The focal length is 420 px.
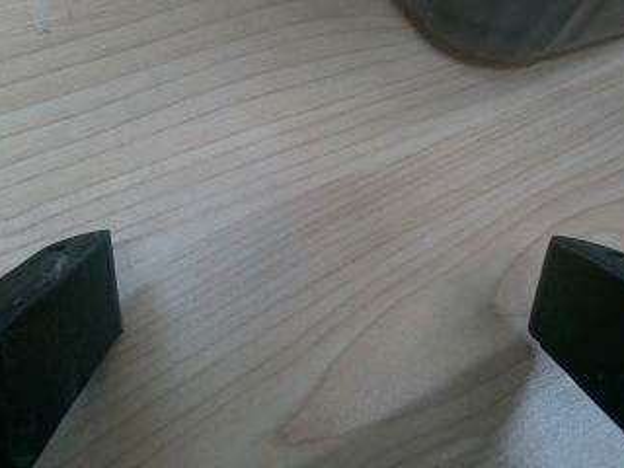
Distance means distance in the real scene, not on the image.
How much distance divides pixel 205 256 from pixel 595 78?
0.444ft

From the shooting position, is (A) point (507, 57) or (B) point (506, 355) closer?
(B) point (506, 355)

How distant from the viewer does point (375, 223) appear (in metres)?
0.112

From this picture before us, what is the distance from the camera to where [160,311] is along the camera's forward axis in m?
0.097

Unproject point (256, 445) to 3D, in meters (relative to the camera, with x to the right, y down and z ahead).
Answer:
(-0.012, 0.044, 0.087)

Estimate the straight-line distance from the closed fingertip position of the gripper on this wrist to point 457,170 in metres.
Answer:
0.047

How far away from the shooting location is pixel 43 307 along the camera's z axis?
0.200 ft

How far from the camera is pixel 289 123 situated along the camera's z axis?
0.123m

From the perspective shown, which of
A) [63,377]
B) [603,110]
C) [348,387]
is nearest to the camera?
[63,377]

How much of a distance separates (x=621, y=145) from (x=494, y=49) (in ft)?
0.153

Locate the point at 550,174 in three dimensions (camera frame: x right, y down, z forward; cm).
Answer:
(6.7, -1.7, 12.3)

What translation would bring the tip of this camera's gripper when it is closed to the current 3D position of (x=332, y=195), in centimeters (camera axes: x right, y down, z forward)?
(0.3, -1.8, 0.0)

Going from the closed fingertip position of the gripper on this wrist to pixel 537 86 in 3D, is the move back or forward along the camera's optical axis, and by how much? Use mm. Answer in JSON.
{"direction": "forward", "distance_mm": 24}

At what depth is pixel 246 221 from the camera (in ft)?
0.356

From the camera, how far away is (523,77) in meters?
0.139

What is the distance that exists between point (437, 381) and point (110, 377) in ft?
0.237

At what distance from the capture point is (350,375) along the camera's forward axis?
0.310 feet

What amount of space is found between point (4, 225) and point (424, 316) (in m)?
0.106

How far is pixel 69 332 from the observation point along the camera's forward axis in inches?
2.63

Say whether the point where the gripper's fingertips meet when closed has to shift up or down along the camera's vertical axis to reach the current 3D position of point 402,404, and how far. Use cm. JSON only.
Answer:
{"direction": "down", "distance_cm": 2.9}

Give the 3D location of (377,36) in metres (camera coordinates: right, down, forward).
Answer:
(0.021, -0.066, 0.142)

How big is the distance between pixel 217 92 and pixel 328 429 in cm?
9.7

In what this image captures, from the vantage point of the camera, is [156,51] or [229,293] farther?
[156,51]

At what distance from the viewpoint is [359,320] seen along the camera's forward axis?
0.100 m

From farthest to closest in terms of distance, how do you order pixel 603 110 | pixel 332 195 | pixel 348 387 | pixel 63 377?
1. pixel 603 110
2. pixel 332 195
3. pixel 348 387
4. pixel 63 377

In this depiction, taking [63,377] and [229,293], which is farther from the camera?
[229,293]

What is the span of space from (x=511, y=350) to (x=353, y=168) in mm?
59
